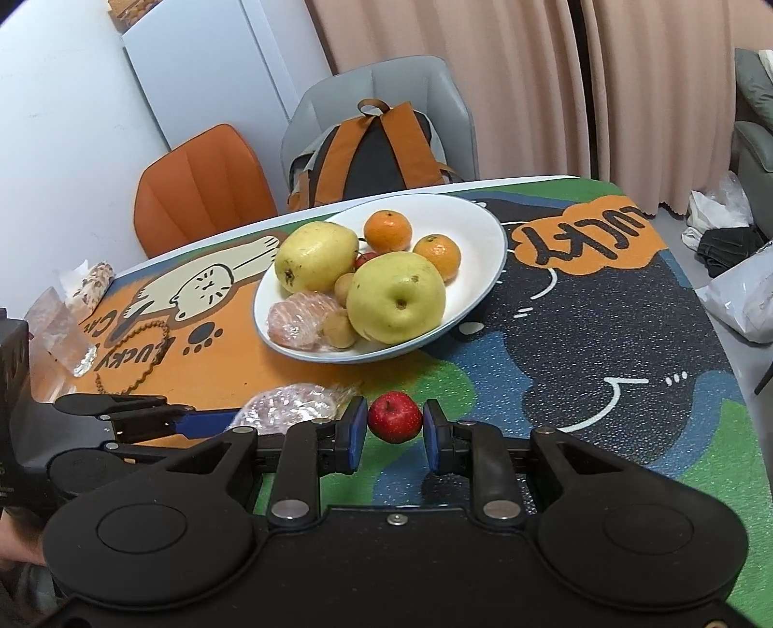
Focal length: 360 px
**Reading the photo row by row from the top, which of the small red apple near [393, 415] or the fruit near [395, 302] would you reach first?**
the fruit

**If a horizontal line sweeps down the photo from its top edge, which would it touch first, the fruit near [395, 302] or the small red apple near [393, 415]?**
the fruit

